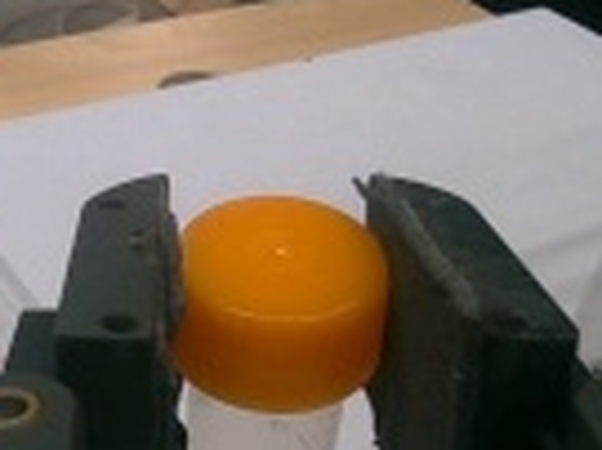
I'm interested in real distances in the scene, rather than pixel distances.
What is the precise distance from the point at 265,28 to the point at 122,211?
49.3cm

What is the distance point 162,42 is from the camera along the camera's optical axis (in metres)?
0.544

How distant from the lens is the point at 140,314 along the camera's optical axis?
0.081m

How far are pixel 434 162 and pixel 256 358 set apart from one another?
36.7 centimetres

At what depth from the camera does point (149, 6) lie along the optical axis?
86.92 inches

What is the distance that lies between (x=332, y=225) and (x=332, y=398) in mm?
22

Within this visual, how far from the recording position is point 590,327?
0.343 meters

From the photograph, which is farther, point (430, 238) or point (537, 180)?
point (537, 180)

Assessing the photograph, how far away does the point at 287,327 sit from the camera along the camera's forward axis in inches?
3.75

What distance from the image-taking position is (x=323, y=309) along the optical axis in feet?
0.319

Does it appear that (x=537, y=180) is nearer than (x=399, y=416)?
No

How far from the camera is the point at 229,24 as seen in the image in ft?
1.912

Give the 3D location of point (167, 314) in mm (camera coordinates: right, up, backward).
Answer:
(-12, -8, -88)

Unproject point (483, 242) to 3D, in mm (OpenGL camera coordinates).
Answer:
(17, -2, -98)

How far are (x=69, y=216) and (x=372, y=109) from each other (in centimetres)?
18.0

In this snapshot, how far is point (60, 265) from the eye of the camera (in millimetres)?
342

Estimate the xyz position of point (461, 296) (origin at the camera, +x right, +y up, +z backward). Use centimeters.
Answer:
(1.4, -0.6, -8.7)

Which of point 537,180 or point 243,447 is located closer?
point 243,447

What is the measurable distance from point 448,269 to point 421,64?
45.8 cm

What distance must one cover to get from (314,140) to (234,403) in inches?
13.99

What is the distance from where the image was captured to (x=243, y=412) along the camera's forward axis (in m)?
0.100
